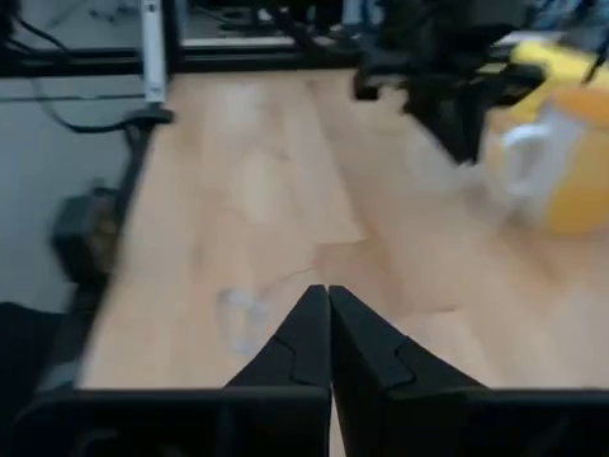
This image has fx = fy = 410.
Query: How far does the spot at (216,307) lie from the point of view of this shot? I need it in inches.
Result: 10.9 inches
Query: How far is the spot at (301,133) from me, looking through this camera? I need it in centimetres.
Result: 47.3 centimetres
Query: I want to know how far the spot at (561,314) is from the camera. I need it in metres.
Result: 0.281 metres
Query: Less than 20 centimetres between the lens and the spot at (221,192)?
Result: no
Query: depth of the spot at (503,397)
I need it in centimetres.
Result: 3.7 centimetres
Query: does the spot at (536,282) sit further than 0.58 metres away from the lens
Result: no
